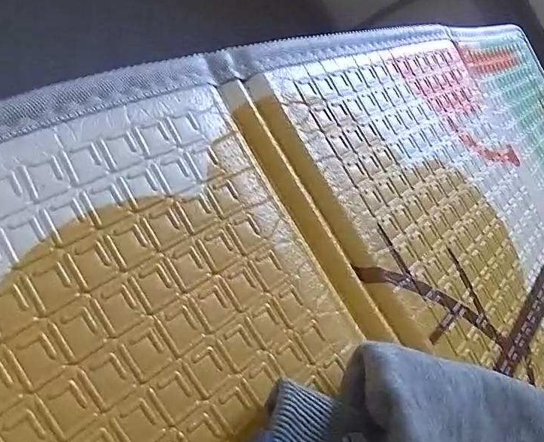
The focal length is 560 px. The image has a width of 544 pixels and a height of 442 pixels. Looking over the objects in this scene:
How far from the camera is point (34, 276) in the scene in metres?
0.161

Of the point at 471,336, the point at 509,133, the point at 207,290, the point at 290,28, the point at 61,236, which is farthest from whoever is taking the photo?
the point at 290,28

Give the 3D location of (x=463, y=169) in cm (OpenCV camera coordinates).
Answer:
(13.5, -3.9, 38.3)

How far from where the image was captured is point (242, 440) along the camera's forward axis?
18.5cm

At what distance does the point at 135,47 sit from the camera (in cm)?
114.0

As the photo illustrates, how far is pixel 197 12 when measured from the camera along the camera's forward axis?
1.298 meters

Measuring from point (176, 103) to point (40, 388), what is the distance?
0.424 ft

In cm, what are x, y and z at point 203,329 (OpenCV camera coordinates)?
(-2.4, 3.8, 19.5)

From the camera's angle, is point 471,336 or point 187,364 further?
point 471,336

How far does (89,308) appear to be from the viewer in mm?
170

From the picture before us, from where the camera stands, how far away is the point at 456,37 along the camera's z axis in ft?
1.609

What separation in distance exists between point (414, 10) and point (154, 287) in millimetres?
1480

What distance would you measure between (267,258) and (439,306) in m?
0.118

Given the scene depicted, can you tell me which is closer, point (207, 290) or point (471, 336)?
point (207, 290)

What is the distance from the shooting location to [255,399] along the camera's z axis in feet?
0.644

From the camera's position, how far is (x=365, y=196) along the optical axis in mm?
292

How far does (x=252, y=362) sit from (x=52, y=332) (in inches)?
3.03

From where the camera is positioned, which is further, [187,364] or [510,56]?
[510,56]

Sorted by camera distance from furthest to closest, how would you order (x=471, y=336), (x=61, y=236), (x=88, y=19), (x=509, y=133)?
(x=88, y=19), (x=509, y=133), (x=471, y=336), (x=61, y=236)

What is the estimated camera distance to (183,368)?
183 millimetres

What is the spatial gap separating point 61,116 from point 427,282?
205mm

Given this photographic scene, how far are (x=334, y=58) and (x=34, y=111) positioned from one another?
194 mm

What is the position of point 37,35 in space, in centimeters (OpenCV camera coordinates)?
(-45.5, -37.2, 98.9)
